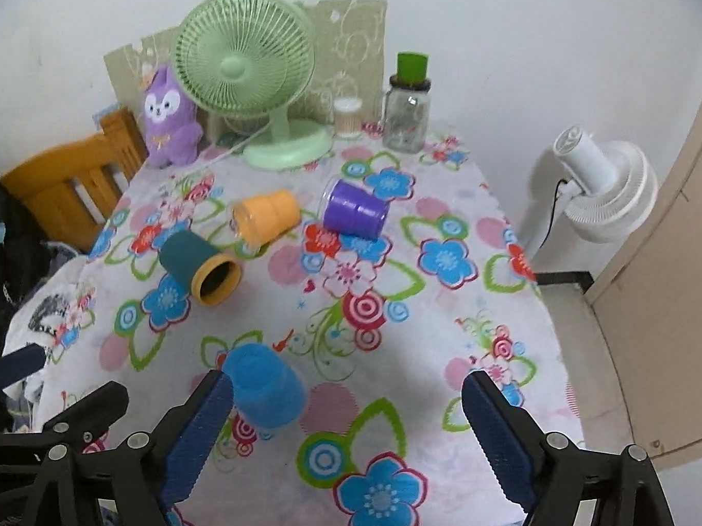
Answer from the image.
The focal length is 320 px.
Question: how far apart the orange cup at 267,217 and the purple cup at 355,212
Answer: 11.0 cm

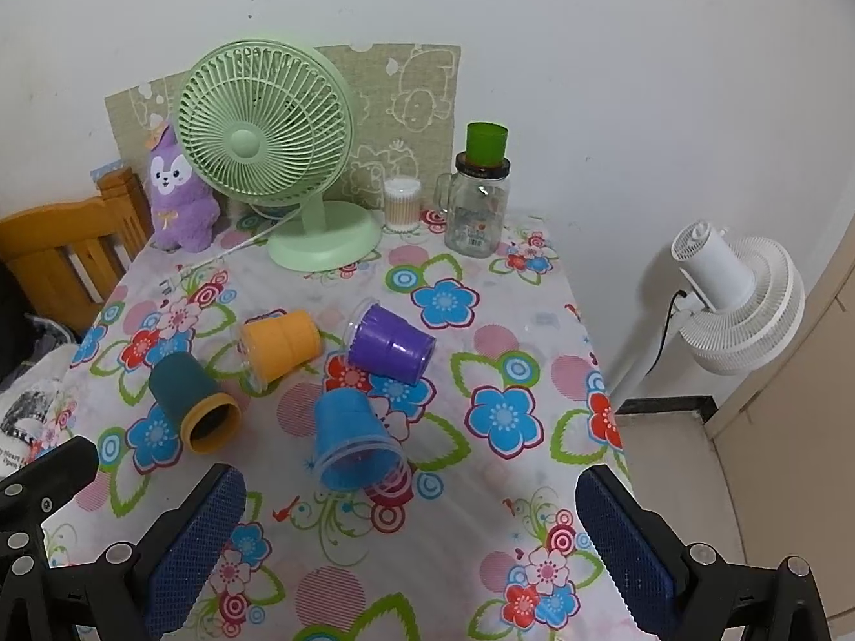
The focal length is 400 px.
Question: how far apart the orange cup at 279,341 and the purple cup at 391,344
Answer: 11.2 cm

